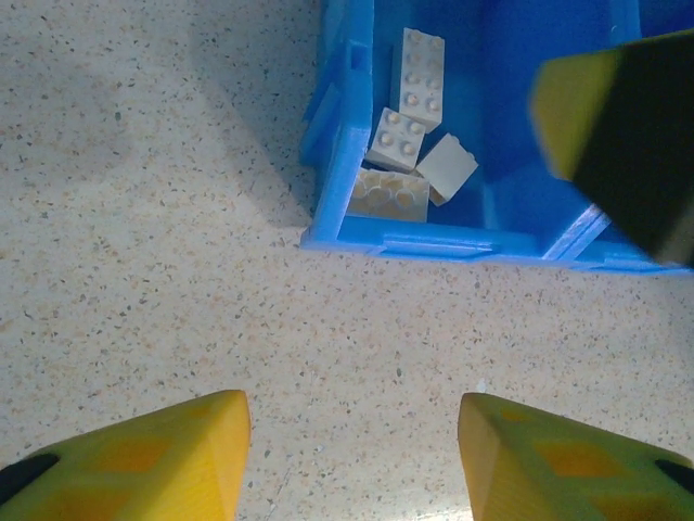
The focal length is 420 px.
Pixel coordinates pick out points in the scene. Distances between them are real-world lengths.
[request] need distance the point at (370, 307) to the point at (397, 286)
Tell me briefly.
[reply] approx 1.0 inches
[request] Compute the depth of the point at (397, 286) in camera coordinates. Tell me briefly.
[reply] Roughly 11.2 inches.
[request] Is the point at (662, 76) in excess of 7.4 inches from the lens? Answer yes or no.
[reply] no
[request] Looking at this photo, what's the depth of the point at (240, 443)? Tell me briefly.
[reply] Somewhere near 3.4 inches.
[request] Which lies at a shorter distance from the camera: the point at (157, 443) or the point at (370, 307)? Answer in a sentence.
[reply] Pretty sure it's the point at (157, 443).
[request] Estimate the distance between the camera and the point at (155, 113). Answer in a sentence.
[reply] I'd say 10.0 inches.
